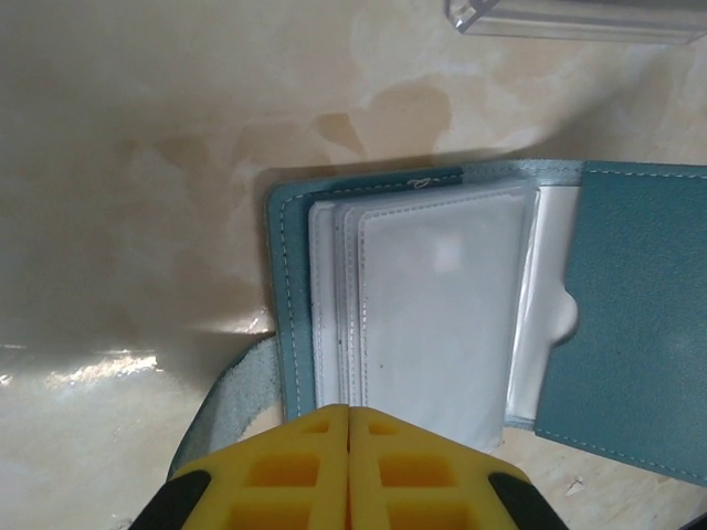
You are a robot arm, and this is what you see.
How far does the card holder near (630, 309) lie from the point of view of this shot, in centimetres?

Somewhere near 13.5 cm.

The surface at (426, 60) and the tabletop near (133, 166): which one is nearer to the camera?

Looks like the tabletop near (133, 166).

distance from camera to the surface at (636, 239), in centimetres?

Its depth is about 12.8 cm.

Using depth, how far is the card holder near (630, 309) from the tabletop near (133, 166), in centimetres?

Roughly 14.5 cm in a straight line.

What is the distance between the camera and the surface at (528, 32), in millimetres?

Roughly 122 mm.

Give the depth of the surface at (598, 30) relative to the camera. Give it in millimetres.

It's about 132 mm away.

